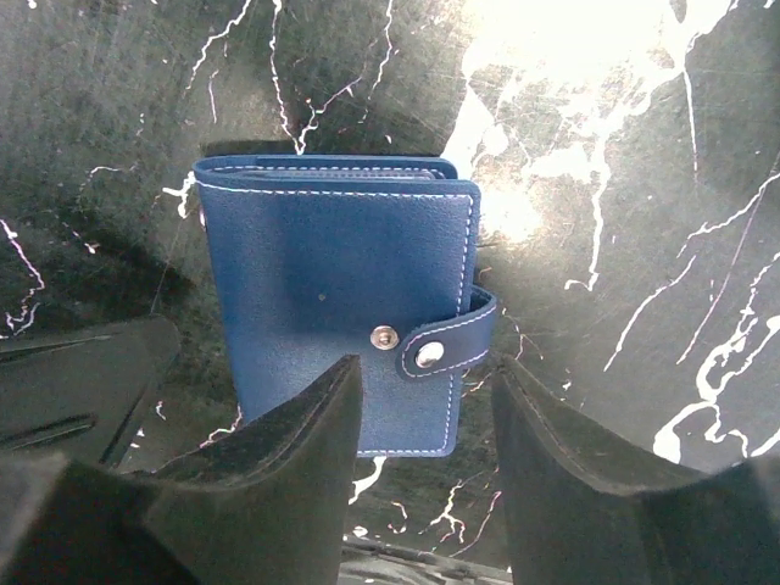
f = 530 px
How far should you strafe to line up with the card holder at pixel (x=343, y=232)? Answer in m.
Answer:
0.016 meters to the left
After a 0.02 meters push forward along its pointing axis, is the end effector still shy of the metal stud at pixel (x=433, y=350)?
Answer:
no
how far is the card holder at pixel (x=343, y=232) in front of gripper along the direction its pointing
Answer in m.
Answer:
about 0.023 meters
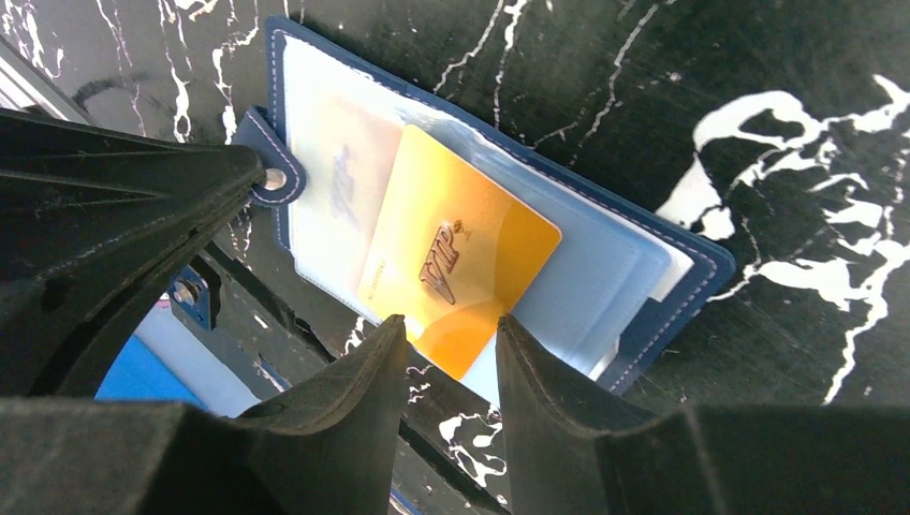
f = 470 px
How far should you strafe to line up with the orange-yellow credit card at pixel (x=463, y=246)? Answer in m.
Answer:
0.010 meters to the right
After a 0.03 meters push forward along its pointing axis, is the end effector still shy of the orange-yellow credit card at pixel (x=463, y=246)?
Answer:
no
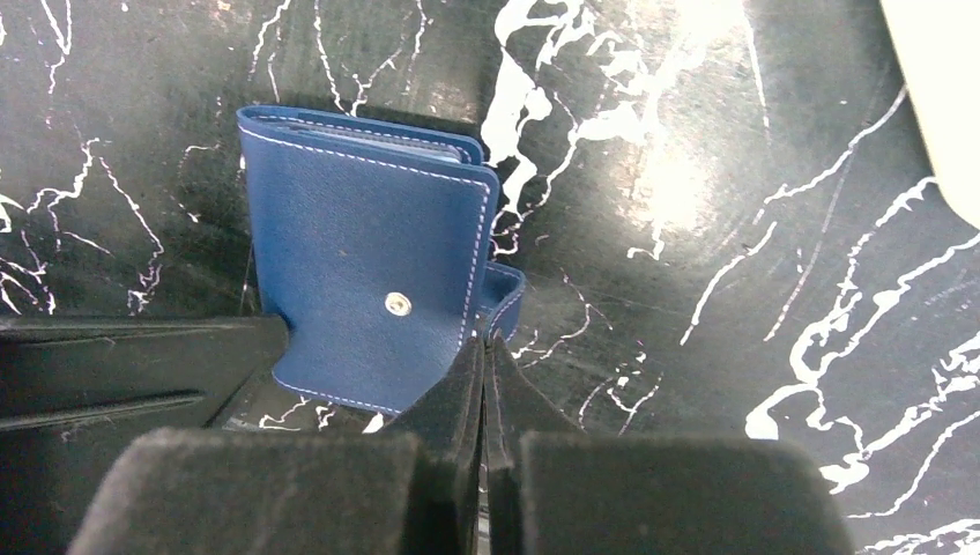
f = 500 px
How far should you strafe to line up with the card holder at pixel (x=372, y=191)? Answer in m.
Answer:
0.025 meters to the left
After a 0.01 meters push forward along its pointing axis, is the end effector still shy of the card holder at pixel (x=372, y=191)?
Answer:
yes
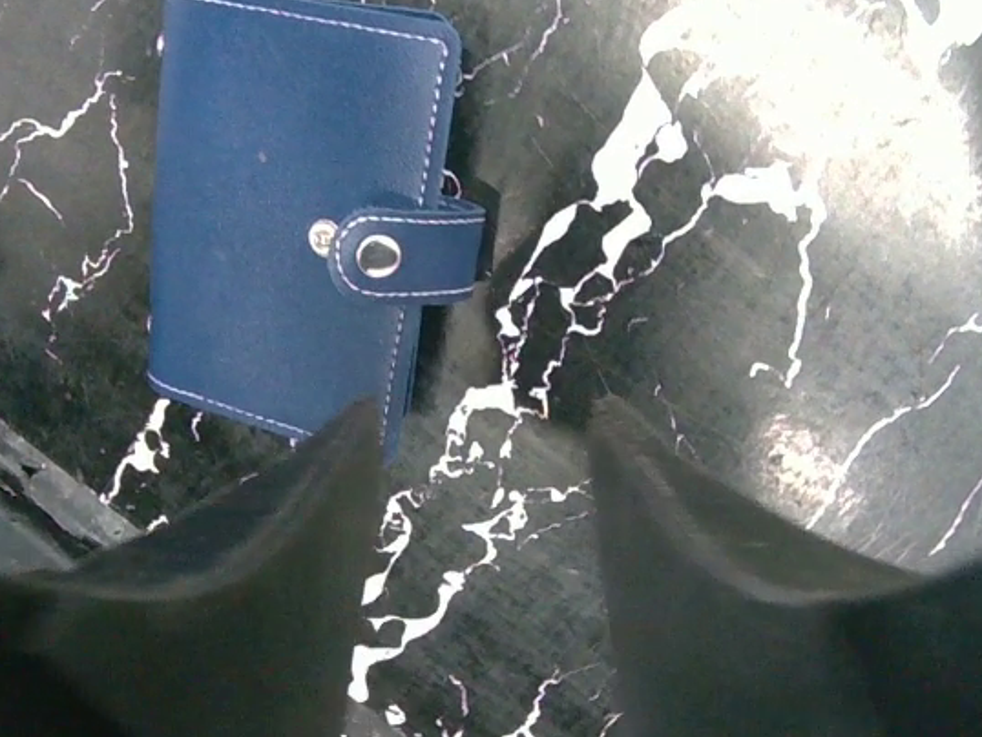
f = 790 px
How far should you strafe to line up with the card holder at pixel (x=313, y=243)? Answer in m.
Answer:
0.034 meters to the left
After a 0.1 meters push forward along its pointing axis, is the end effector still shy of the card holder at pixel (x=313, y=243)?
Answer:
no
